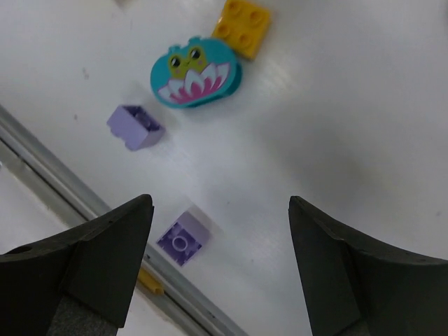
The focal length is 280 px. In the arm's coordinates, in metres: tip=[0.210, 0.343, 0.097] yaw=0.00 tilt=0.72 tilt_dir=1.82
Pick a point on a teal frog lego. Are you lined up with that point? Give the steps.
Teal frog lego: at (196, 73)
Spot straight below the gripper: (244, 172)
Gap right in the picture ~ -0.028 m
Gap up in the picture ~ 0.074 m
Picture right, in the arm's axes = (cos(yaw), sin(yaw)) = (cos(0.00), sin(0.00)) = (1.000, 0.000)
Picture up, in the arm's axes = (-sin(yaw), cos(yaw)) = (0.000, 1.000)
Move = gap right * picture right + gap up * picture up = -0.028 * (1.000, 0.000) + 0.074 * (0.000, 1.000) = (-0.028, 0.074) m
Target = tip + move = (0.210, 0.343) + (-0.028, 0.074) = (0.182, 0.417) m
Length of the move = sqrt((-0.028)**2 + 0.074**2) = 0.079 m
Lined up (within 0.02 m)? 0.079 >= 0.02, so no
